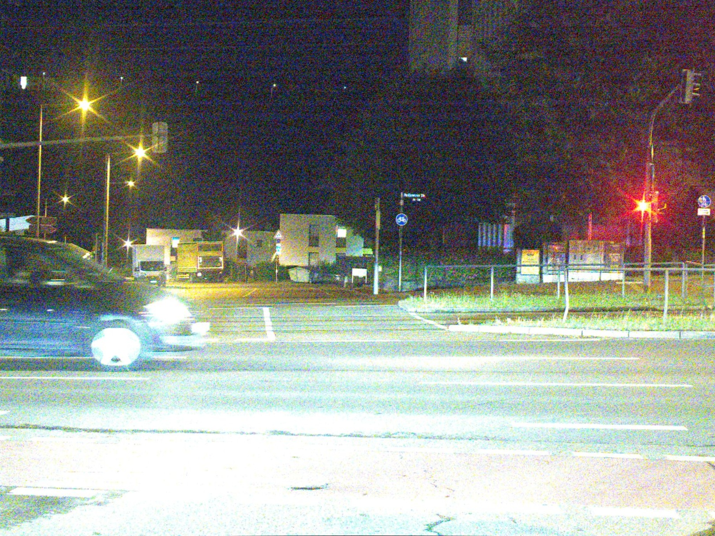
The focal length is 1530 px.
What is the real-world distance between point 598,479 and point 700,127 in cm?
5329

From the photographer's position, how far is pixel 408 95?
59.5m

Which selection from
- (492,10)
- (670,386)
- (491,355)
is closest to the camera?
(670,386)

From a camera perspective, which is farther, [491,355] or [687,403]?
[491,355]

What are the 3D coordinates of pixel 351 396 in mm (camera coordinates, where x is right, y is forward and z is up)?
(-70, 15949, -1328)

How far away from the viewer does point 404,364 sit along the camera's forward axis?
19.4 meters

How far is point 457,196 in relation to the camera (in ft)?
191

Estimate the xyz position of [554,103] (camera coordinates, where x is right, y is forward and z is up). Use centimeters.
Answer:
(665, 5166, 551)

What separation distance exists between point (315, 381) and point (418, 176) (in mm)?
41173

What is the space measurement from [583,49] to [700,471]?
145 ft

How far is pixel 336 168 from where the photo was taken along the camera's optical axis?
261ft

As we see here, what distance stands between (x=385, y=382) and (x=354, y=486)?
7.27 meters

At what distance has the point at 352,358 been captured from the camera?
20493mm

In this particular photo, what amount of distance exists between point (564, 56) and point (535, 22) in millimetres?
1654

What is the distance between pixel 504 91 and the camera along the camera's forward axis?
196 ft

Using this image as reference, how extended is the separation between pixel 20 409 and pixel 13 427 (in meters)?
1.30

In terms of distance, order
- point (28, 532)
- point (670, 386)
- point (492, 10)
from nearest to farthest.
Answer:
1. point (28, 532)
2. point (670, 386)
3. point (492, 10)

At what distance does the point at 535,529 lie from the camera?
28.4 feet

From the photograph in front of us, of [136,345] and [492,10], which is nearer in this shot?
[136,345]

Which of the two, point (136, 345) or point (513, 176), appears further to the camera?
point (513, 176)

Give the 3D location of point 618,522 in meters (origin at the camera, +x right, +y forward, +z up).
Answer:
(1.53, 8.96, -1.48)

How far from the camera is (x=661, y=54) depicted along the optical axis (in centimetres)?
5682

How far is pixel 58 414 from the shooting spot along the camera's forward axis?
1383 cm
